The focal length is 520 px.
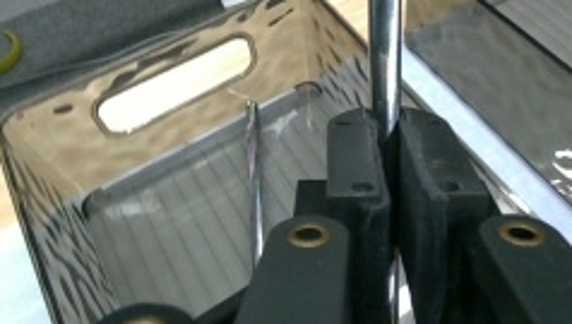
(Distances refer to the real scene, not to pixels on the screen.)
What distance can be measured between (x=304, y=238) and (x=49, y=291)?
0.467 ft

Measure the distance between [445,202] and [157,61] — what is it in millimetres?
198

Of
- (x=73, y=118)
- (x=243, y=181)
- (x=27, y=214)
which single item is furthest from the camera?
(x=243, y=181)

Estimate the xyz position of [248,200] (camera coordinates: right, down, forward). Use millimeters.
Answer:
(-19, 20, 280)

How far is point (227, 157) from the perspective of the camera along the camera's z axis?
297 mm

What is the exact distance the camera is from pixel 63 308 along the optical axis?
0.627 feet

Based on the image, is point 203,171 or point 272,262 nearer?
point 272,262

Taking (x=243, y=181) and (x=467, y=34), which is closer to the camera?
(x=467, y=34)

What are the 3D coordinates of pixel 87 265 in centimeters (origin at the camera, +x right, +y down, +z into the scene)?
(-8.8, 4.5, 24.8)

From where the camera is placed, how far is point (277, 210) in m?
0.275

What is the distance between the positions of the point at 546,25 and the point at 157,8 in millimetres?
1250

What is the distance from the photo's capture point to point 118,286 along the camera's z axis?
0.265m

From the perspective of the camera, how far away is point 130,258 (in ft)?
0.892

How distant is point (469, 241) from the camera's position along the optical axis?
7.4cm

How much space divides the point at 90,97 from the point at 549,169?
0.225 metres

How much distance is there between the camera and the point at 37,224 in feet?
0.696

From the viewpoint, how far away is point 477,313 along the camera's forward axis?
7.5 cm

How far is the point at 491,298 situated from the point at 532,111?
204 millimetres

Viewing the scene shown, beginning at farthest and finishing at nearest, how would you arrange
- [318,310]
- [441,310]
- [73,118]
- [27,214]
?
[73,118], [27,214], [441,310], [318,310]

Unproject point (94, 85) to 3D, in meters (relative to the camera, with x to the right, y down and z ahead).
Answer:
(-0.085, -0.035, 0.243)

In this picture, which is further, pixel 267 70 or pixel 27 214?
pixel 267 70

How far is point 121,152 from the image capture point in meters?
0.289

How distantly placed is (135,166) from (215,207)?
54 millimetres
